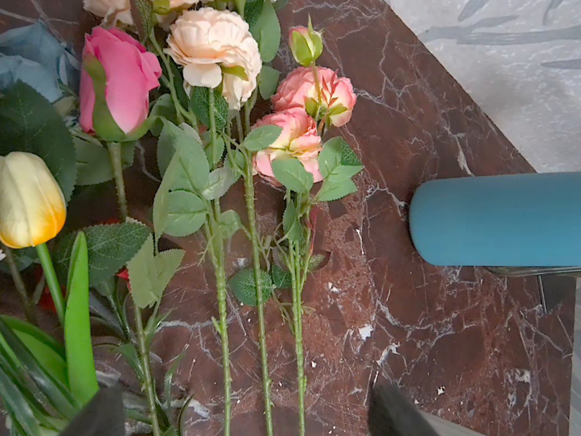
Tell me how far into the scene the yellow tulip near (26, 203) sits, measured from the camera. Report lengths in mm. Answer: 178
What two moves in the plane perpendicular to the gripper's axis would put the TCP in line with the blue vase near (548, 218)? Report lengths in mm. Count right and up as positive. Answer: [276, -88]
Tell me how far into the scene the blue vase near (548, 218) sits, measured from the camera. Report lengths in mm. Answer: 346
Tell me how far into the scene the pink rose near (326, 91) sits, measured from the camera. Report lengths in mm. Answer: 330
